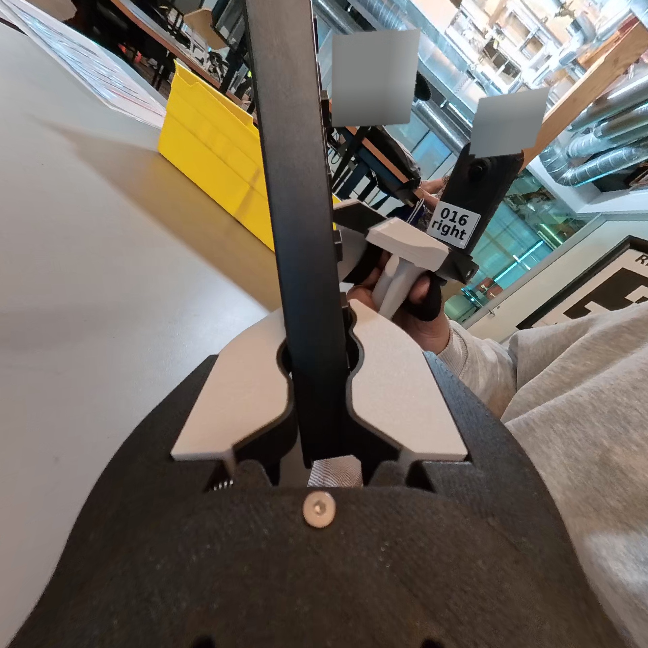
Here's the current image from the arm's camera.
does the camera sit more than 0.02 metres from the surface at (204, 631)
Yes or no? Yes
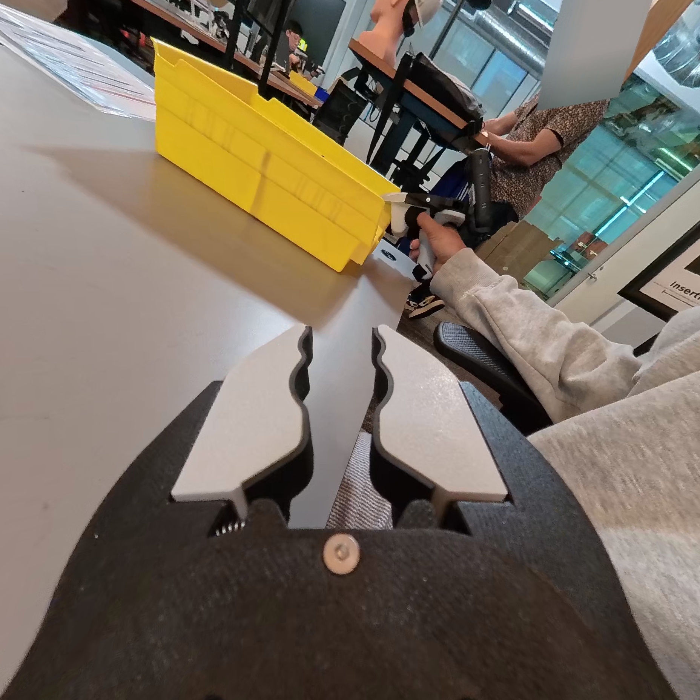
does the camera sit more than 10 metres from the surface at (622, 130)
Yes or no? No
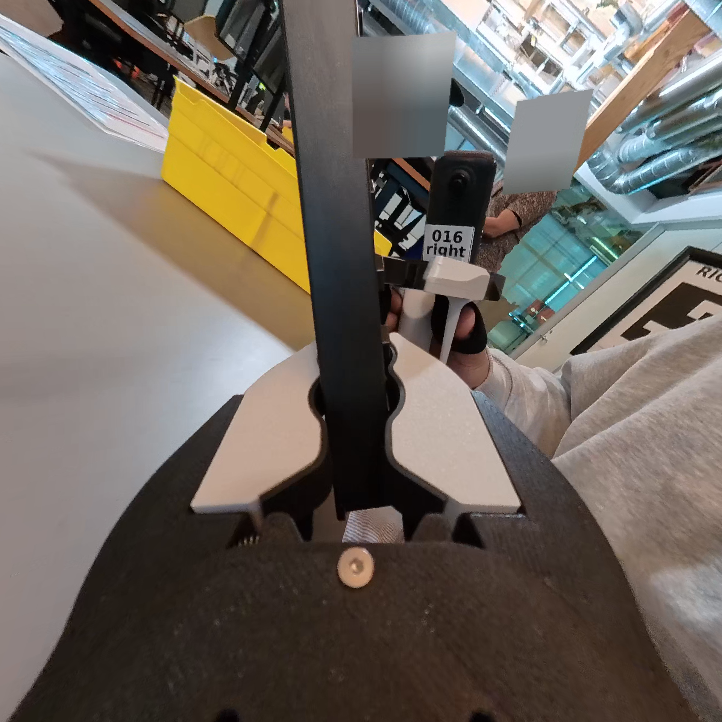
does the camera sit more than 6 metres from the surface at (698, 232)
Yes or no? No
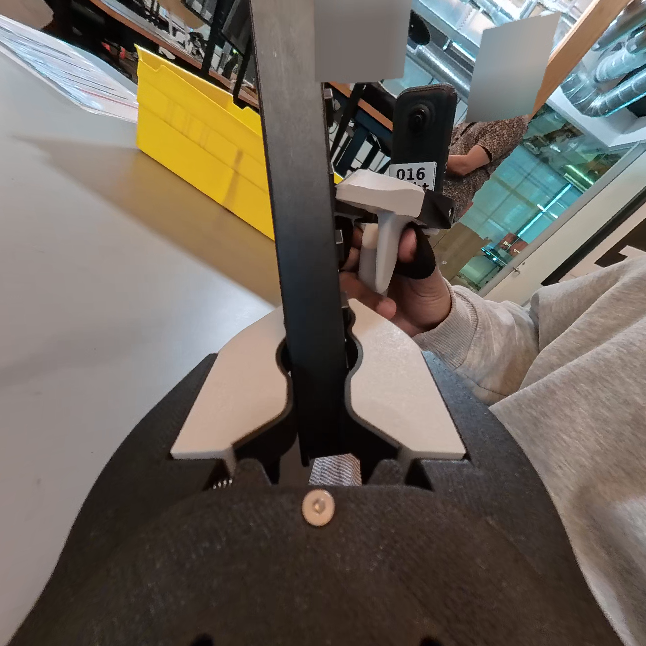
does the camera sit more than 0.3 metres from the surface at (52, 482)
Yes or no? No
